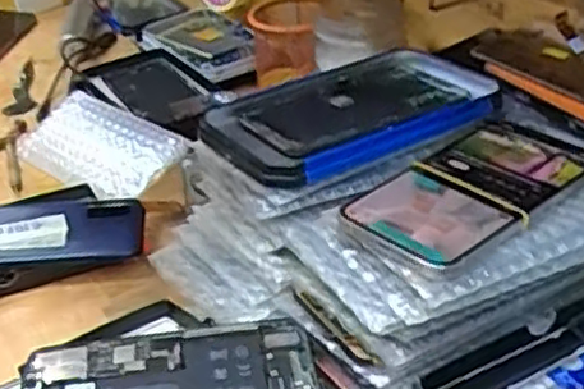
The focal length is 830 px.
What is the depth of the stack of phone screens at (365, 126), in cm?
51.3
